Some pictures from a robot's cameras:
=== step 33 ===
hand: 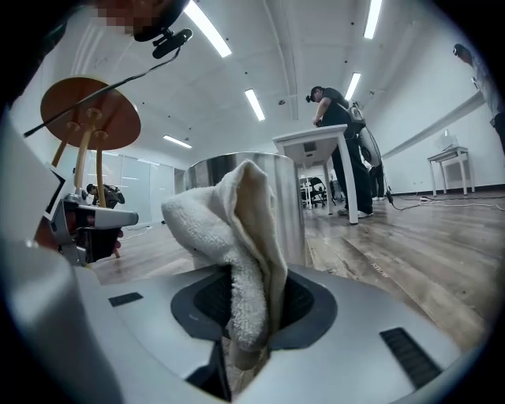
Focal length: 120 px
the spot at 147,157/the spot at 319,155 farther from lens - The spot at 147,157
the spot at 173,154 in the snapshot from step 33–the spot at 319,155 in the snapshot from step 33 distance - 560.5 centimetres
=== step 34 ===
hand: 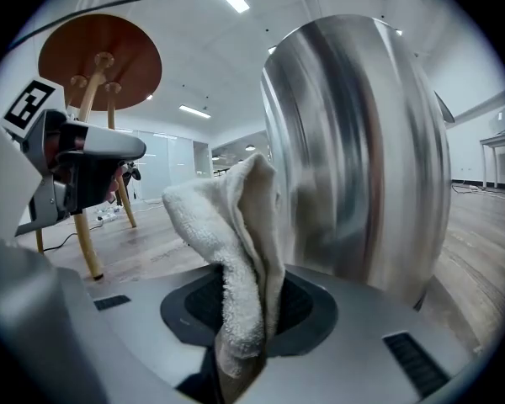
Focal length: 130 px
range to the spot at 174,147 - 399.6 centimetres
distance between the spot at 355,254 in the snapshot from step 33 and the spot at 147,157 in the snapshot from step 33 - 558.2 centimetres
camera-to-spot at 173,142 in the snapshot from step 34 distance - 393.5 centimetres
